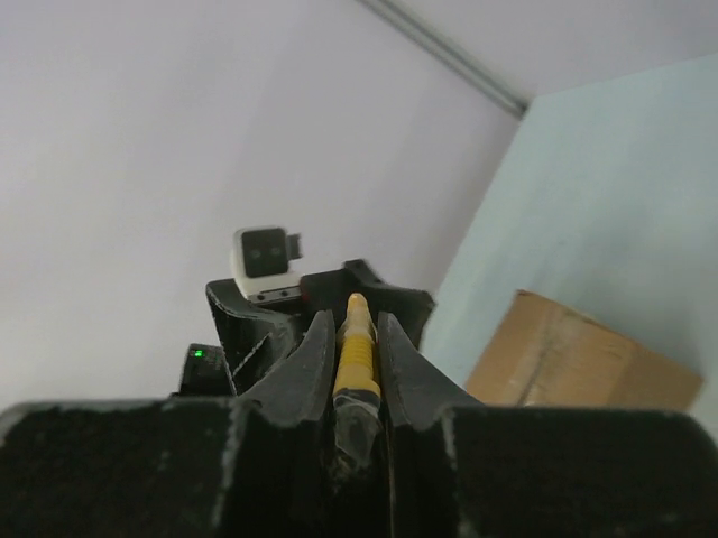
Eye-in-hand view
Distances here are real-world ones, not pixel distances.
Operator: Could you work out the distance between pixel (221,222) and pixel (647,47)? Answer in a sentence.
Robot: Measured point to point, pixel (221,222) and pixel (647,47) are 67 cm apart.
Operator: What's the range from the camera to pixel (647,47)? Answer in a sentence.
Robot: The distance from the camera to pixel (647,47) is 57 cm.
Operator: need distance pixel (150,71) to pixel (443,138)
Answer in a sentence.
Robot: The direct distance between pixel (150,71) and pixel (443,138) works out to 52 cm.
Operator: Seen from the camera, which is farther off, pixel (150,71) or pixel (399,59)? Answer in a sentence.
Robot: Looking at pixel (150,71) and pixel (399,59), the one further back is pixel (399,59).
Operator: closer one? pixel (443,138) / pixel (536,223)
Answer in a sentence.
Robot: In the depth comparison of pixel (443,138) and pixel (536,223), the closer one is pixel (536,223).
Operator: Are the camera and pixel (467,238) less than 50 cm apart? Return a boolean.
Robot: False
